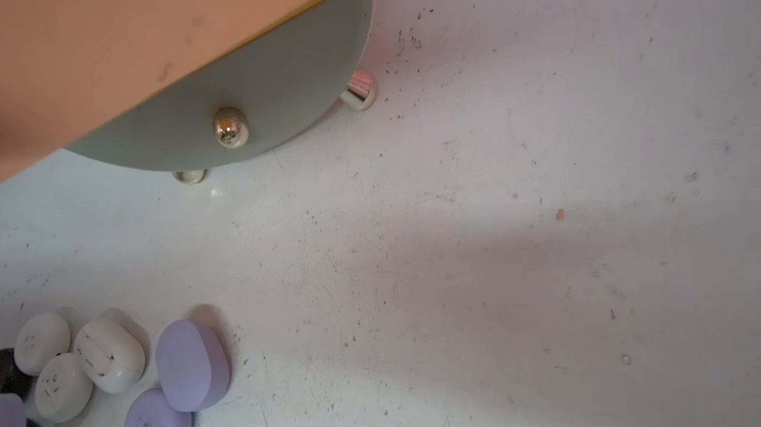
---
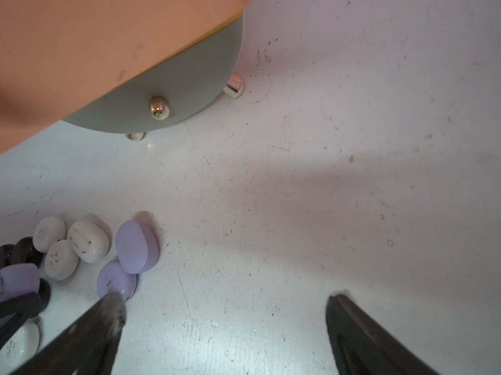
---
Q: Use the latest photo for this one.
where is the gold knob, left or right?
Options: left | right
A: left
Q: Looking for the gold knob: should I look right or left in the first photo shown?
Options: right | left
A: left
